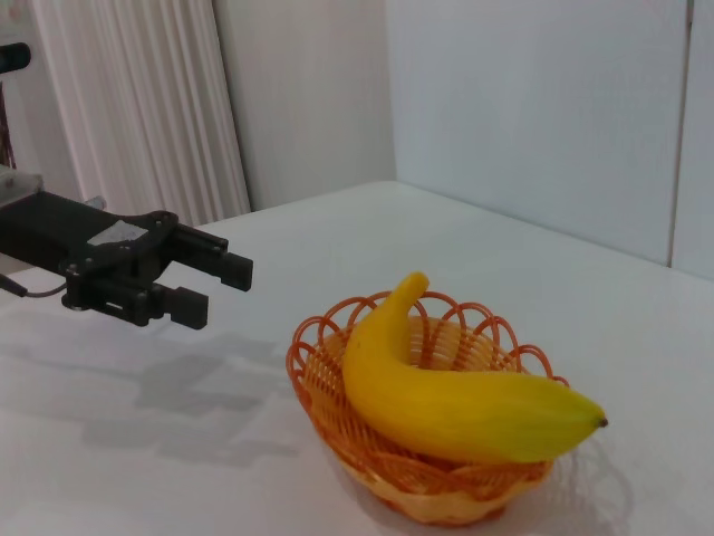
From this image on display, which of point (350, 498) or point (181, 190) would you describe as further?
point (181, 190)

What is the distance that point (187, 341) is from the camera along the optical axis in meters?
0.490

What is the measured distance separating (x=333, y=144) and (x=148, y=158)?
0.636 m

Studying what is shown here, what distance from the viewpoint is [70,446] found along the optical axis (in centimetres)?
38.4

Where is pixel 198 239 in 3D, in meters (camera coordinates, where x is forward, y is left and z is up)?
(0.390, 0.096, 0.017)

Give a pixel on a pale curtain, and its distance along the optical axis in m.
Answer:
(135, 99), 1.547 m

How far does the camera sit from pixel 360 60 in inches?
39.42

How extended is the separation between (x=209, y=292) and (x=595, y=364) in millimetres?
319

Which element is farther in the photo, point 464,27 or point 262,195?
point 262,195

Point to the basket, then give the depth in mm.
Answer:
(335,346), 394 mm

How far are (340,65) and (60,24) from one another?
729 millimetres

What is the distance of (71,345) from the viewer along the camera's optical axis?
0.505 m

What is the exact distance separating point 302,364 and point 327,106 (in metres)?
0.848

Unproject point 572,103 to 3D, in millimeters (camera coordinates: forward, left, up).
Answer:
(561, -172, 137)

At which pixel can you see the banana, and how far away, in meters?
(447,403), 0.276 meters

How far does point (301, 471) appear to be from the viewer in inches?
13.39

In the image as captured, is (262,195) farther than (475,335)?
Yes

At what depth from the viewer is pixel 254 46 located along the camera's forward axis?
4.560 ft

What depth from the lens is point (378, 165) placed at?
102.9 centimetres

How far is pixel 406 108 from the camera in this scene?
30.67 inches
